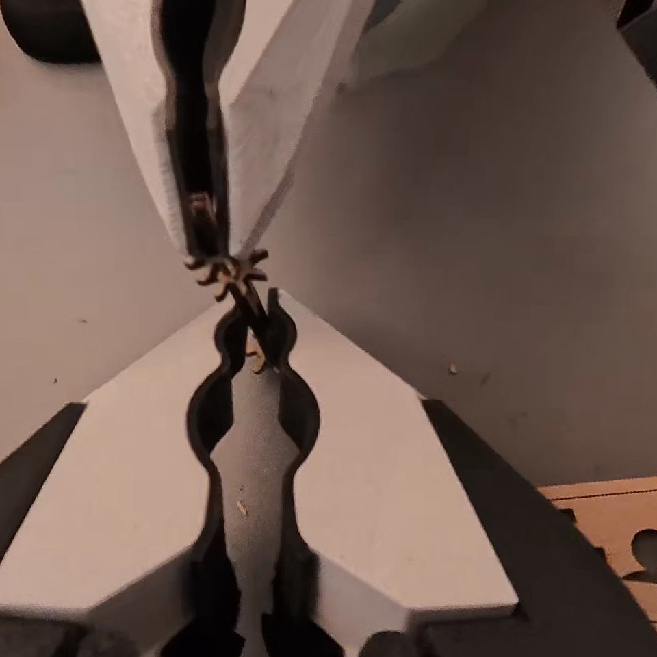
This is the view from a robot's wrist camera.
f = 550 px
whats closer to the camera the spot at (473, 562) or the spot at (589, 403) spot at (473, 562)
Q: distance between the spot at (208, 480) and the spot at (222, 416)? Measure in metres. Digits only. 0.03
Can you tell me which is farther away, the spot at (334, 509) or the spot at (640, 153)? spot at (640, 153)
